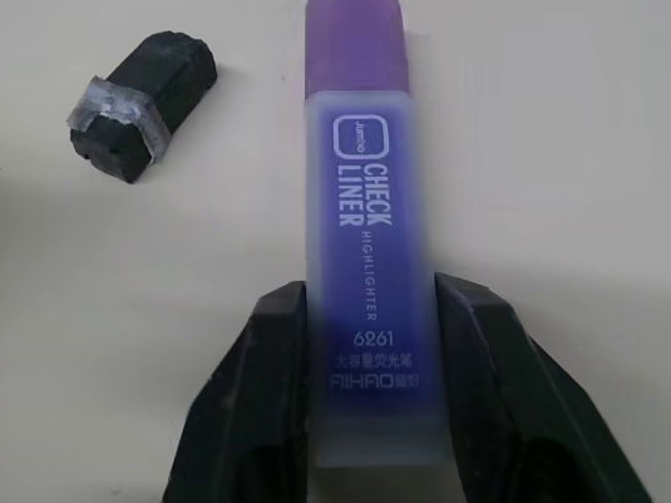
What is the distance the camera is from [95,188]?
0.416 ft

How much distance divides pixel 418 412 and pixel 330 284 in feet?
0.09

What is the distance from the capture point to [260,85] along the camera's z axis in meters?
0.14

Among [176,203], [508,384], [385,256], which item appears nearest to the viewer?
[508,384]

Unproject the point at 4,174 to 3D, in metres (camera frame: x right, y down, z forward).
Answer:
(-0.088, -0.020, 0.126)

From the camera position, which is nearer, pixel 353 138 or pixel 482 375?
pixel 482 375

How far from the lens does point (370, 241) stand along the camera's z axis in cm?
9.3

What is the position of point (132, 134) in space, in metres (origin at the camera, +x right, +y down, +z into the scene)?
(-0.049, -0.028, 0.115)

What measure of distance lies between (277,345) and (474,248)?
2.69 inches

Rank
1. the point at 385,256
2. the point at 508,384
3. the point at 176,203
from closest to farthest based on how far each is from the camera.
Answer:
the point at 508,384, the point at 385,256, the point at 176,203

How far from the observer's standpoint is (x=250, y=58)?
0.484ft

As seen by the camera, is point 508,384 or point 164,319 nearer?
point 508,384

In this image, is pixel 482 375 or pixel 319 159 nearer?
pixel 482 375

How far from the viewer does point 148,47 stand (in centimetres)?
12.6

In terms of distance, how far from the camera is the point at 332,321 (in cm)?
8.7

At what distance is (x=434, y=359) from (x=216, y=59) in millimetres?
111

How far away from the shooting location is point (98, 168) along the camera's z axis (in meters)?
0.12

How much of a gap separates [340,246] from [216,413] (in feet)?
0.13

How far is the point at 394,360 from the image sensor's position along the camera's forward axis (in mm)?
85

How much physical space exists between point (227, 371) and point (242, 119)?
90 mm

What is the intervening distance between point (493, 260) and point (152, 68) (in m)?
0.10

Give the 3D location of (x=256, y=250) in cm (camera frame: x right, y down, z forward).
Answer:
(-2.0, 0.0, 12.1)

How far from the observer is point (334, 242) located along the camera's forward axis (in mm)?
93
